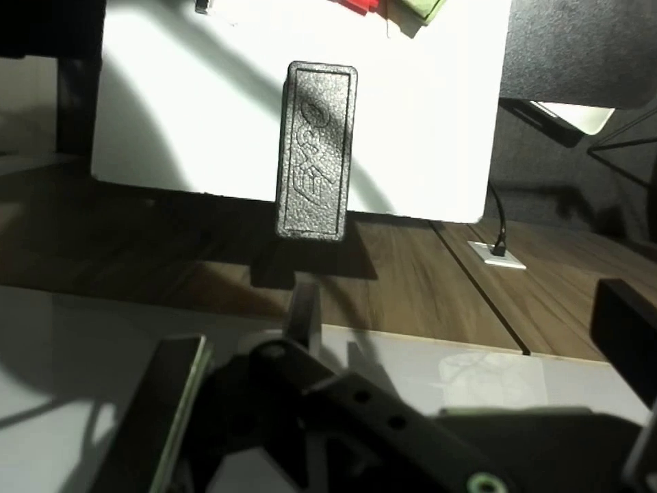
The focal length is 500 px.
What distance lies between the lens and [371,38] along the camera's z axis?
377 mm

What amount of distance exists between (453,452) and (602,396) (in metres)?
0.55

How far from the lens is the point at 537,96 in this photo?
0.42 meters

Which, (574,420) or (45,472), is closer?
(574,420)

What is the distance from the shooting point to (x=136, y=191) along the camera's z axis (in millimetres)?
1077

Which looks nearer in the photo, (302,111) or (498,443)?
(498,443)

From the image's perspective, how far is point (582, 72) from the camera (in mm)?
419

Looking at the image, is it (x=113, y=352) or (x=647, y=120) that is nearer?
(x=113, y=352)

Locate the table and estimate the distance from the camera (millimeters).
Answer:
[427, 137], 377 millimeters

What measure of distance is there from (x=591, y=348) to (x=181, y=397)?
2.170ft

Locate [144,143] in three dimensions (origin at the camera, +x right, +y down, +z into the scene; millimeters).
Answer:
(-138, -78, 393)

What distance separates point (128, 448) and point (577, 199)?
151.1 centimetres

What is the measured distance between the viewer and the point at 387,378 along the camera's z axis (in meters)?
0.50

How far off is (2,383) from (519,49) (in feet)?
1.66

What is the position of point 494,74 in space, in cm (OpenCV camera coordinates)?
(12.5, -12.9, 36.8)

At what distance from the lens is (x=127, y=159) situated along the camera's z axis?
394 mm

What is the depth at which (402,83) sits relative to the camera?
37.7 centimetres

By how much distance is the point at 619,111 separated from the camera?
1340 millimetres
